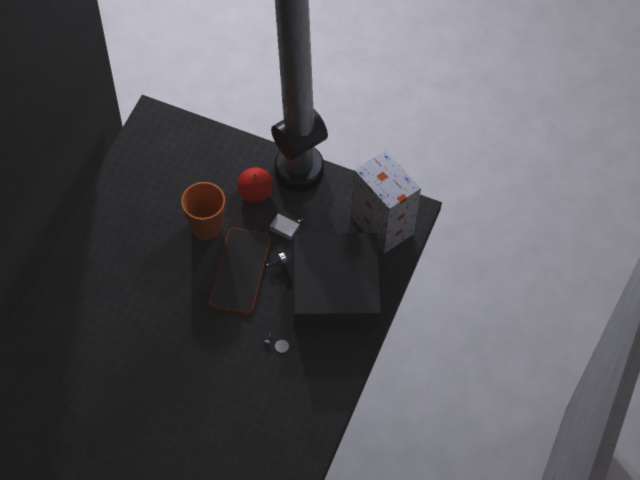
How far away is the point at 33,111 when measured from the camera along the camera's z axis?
2.172 metres

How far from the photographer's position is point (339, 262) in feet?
7.236

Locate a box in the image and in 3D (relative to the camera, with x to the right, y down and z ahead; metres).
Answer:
[385, 201], at (0.108, -0.064, 2.158)

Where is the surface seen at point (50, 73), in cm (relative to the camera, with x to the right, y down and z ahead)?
(-45.1, -27.9, 218.3)

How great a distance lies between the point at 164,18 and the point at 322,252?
1.361m

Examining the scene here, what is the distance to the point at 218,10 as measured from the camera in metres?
3.387

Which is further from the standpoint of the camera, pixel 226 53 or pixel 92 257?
pixel 226 53

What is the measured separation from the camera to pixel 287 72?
208.1cm

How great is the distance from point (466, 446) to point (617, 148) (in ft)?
2.875

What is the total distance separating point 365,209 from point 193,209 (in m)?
0.303

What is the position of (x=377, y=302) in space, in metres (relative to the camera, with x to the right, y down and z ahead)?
(0.096, 0.104, 2.170)

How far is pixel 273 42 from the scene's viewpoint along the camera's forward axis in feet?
10.955

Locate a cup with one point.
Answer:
(204, 209)

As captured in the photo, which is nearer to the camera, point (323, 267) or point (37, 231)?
point (323, 267)

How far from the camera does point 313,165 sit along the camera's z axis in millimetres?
2332

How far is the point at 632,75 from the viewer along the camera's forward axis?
3310mm

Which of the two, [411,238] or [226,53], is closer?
[411,238]

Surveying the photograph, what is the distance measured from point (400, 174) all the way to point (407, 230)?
0.428 ft

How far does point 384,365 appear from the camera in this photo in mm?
2905
